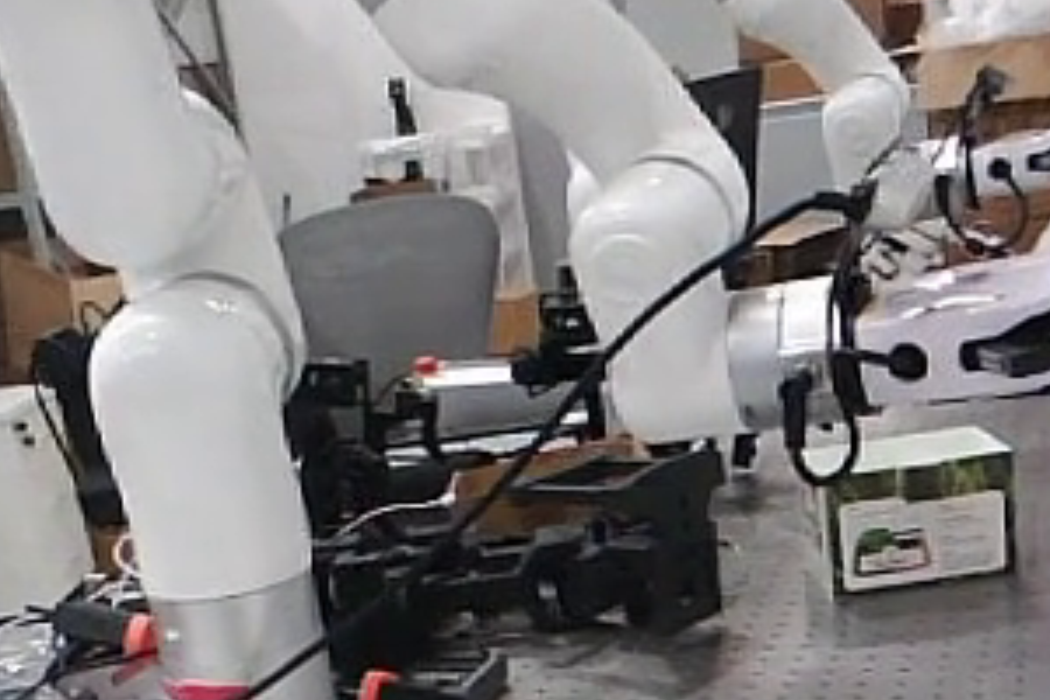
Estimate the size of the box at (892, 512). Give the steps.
True span: about 14.7 cm
Opposite edges: (820, 524), (1013, 494)
Span in the image = sqrt((1013 - 820)^2 + (524 - 494)^2) = 195 px
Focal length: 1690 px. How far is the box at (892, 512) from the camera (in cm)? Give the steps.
Distance from the camera = focal length * true span / span in the image = 1690 * 14.7 / 195 = 127.4 cm
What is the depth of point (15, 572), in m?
3.76
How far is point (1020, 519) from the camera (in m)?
1.41
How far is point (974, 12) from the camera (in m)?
2.89
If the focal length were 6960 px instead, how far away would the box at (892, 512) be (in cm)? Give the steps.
Distance from the camera = focal length * true span / span in the image = 6960 * 14.7 / 195 = 524.7 cm
